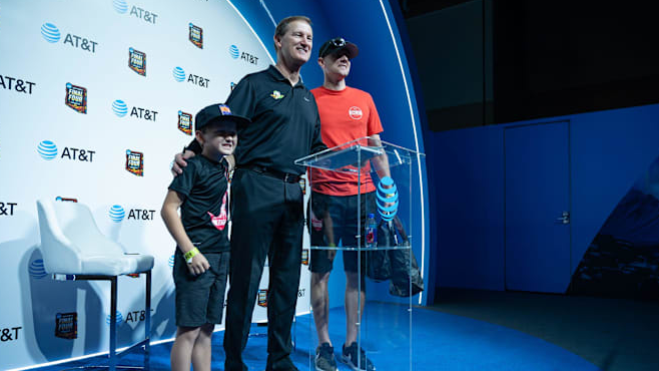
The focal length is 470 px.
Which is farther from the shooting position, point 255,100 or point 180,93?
point 180,93

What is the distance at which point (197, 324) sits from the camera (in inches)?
77.3

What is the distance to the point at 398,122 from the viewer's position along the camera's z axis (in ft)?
15.8

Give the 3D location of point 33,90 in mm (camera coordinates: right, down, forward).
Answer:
(-1759, -563, 2770)

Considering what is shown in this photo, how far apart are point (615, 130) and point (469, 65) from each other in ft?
8.85

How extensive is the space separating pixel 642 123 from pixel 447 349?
4559 mm

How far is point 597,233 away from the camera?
20.5ft

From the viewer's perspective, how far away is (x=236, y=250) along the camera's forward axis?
2193mm

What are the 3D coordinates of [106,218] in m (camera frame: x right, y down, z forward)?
(-1.47, 0.21, 3.08)

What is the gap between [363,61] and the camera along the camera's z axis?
15.5 feet

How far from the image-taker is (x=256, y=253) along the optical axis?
219 cm

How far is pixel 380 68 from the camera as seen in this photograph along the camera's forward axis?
4.65 m

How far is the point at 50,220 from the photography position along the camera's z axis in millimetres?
2425

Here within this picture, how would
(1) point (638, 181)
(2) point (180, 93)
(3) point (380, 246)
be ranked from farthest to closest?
(1) point (638, 181)
(2) point (180, 93)
(3) point (380, 246)

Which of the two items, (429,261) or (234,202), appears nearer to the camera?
(234,202)

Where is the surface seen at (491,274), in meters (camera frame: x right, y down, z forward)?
(2.39, 1.31, 7.02)

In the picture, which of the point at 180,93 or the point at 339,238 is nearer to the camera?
the point at 339,238

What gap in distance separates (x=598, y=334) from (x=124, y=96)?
13.5 ft

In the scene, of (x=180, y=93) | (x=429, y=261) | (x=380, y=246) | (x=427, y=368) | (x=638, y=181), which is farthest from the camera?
(x=638, y=181)

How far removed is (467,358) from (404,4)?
23.4 feet

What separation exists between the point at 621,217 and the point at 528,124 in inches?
67.1

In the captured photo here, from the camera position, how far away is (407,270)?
7.25ft

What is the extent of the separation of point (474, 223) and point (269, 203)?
18.4 feet
